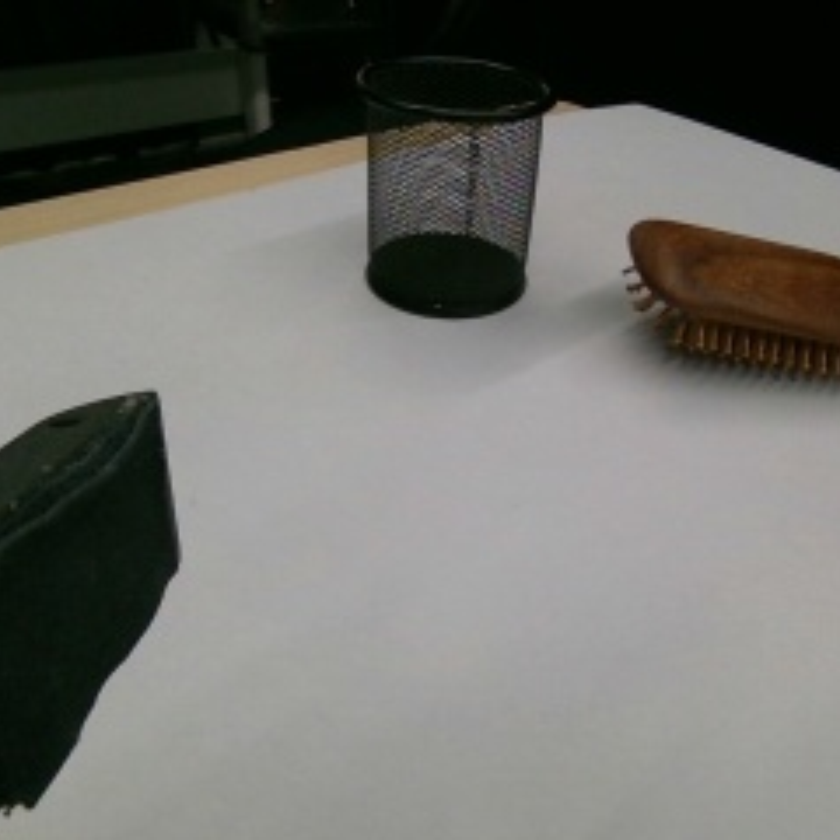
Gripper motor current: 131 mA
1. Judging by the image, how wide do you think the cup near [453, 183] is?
about 7.5cm
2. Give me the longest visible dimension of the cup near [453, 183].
about 12.8cm
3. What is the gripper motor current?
The gripper motor current is 131 mA.
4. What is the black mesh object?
A pen holder
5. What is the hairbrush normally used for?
It is used for brushing and detangling hair.
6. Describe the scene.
An empty black mesh pen holder and a brown wooden hairbrush sit on a table with a white surface. A dark, angular object, likely part of the gripper, enters from the left edge. The background is very dark.
